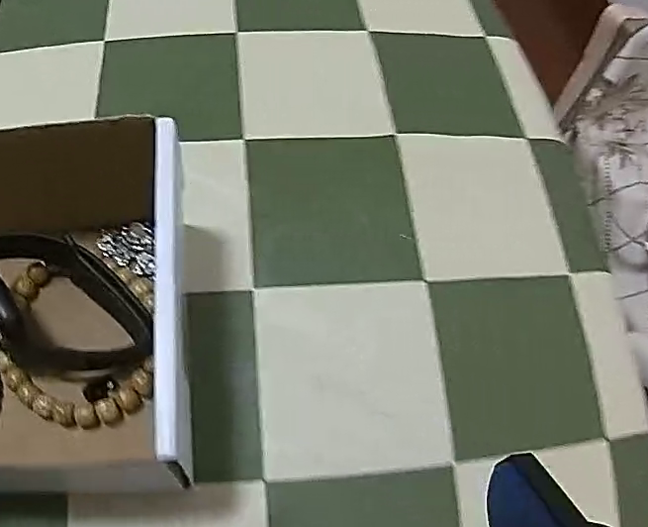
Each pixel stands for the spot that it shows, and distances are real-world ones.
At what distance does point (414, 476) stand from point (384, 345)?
0.056 metres

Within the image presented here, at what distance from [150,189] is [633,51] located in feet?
1.980

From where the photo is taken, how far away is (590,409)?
0.823 feet

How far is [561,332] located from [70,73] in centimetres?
28.4

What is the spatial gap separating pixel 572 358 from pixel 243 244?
15.8cm

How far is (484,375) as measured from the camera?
0.827 feet

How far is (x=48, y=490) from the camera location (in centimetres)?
20.0

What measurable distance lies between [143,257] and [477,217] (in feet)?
0.513

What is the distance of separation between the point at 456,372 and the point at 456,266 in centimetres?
5.0

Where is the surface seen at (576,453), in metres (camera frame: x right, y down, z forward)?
(0.112, 0.080, 0.241)

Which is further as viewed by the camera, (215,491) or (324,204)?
(324,204)

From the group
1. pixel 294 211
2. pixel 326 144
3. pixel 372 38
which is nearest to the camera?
pixel 294 211

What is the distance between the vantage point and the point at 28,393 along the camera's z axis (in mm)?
216

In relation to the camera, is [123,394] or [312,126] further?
[312,126]

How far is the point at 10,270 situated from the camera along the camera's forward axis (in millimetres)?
244

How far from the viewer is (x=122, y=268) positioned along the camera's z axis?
25.0 centimetres

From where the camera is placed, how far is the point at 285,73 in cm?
31.7

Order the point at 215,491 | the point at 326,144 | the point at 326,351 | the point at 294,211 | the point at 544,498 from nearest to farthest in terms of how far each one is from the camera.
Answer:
1. the point at 544,498
2. the point at 215,491
3. the point at 326,351
4. the point at 294,211
5. the point at 326,144

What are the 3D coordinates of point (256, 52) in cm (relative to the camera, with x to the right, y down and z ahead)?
(-3.5, -11.7, 32.3)

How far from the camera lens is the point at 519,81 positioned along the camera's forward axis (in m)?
0.338

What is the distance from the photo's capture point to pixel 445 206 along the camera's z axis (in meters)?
0.289

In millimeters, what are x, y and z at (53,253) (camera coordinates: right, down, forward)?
(-107, -5, 226)

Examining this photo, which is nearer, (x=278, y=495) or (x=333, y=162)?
(x=278, y=495)
